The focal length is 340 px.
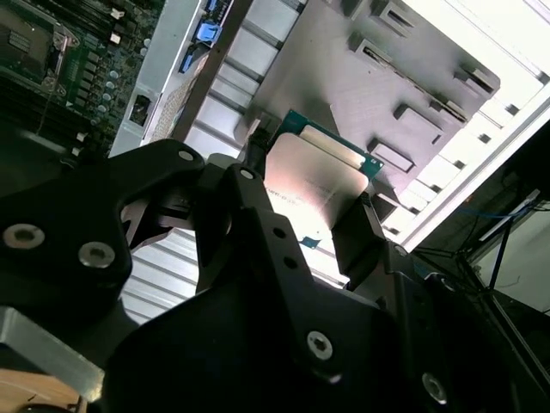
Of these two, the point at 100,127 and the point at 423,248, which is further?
the point at 423,248

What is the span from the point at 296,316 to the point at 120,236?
0.041m

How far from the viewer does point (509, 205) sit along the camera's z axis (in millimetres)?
1312

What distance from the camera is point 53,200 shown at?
74 millimetres

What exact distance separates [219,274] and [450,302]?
2.89 inches

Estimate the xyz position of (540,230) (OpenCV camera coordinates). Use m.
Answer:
(1.041, 0.102, 1.315)

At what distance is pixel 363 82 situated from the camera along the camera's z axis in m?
0.359

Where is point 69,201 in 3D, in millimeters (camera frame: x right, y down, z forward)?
(-46, -1, 75)

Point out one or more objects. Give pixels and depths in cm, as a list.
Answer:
- cpu [314,184]: 15.2 cm

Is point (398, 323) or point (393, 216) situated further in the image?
point (393, 216)

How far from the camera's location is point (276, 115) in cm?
38.0

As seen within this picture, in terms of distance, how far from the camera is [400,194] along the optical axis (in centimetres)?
43.3

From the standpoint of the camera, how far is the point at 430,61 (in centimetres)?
34.5

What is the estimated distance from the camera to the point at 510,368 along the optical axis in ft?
0.286

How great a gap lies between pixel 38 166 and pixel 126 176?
12.33 inches

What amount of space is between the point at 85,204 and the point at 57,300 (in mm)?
24

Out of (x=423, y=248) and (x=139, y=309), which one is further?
(x=423, y=248)

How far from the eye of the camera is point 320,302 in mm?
75
